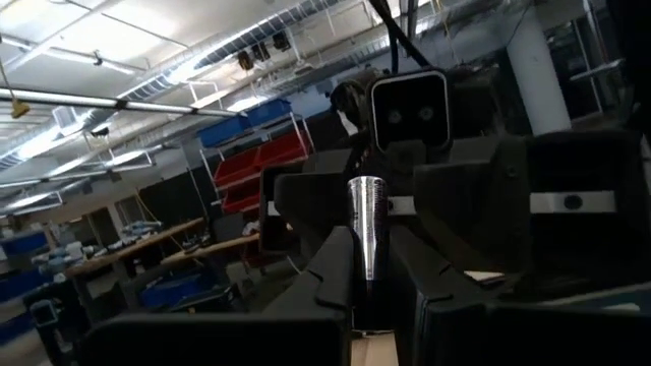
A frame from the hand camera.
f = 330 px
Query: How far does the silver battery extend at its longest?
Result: approximately 31 millimeters
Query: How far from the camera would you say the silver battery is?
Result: approximately 101 millimeters
